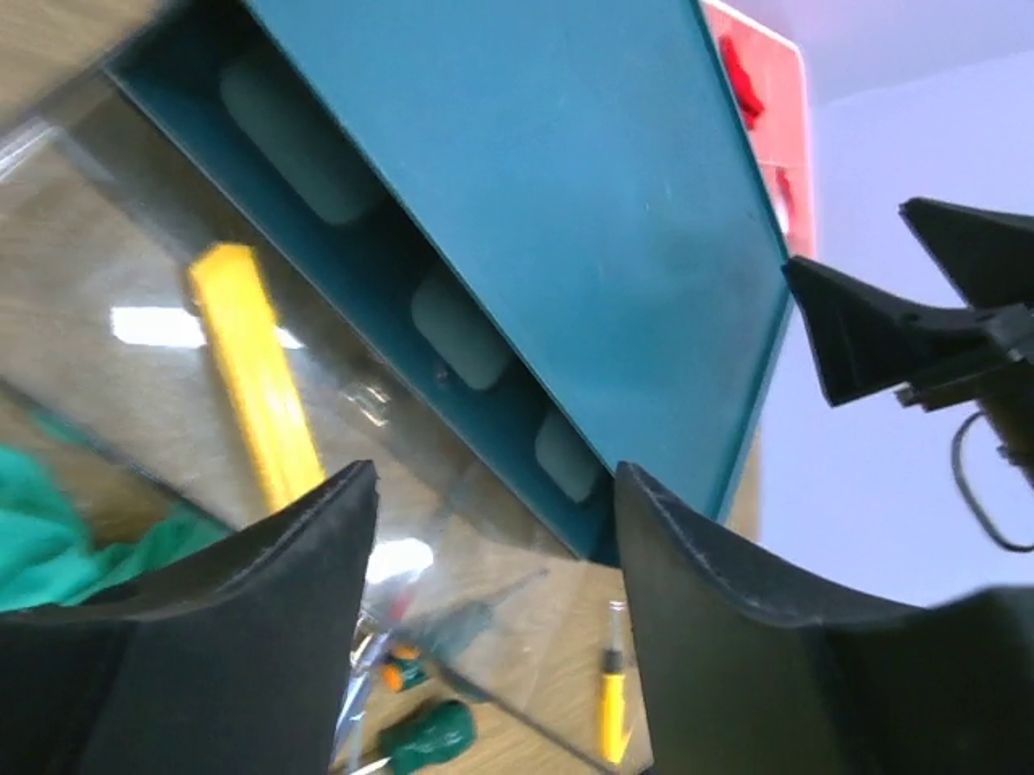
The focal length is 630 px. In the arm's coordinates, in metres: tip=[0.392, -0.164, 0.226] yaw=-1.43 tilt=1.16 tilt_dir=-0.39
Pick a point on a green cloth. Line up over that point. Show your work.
Green cloth: at (52, 564)
Going straight down, the gripper lands at: (166, 448)
Offset right in the picture: about -0.049 m
Offset up in the picture: about -0.039 m
Picture right, in the arm's axes = (cos(yaw), sin(yaw)) = (cos(-1.43), sin(-1.43)) = (0.140, -0.990)
Picture up, in the arm's axes = (-sin(yaw), cos(yaw)) = (0.990, 0.140)
Move = offset right * picture right + offset up * picture up = -0.049 * (0.140, -0.990) + (-0.039) * (0.990, 0.140) = (-0.045, 0.043) m
Target = tip + move = (0.392, -0.164) + (-0.045, 0.043) = (0.347, -0.121) m
Length of the move = sqrt((-0.045)^2 + 0.043^2) = 0.062 m
Lined up already (within 0.02 m)? 0.062 >= 0.02, so no
